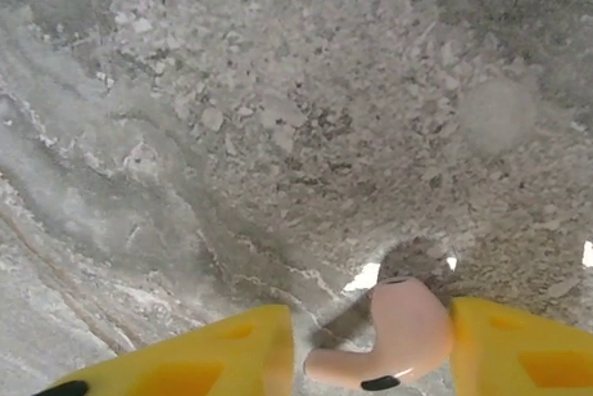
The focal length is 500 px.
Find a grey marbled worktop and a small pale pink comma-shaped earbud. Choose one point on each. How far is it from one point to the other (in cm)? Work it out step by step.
Grey marbled worktop: pixel (338, 18), depth ≈ 7.8 cm
Small pale pink comma-shaped earbud: pixel (389, 336), depth ≈ 8.7 cm
Gap across the image ≈ 5.4 cm
Depth gap = 8.7 - 7.8 = 0.9 cm
Total distance = sqrt(gap across the image^2 + depth gap^2) = sqrt(5.4^2 + 0.9^2) = 5.5 cm
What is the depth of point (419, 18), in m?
0.076
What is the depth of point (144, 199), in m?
0.095
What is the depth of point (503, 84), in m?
0.078
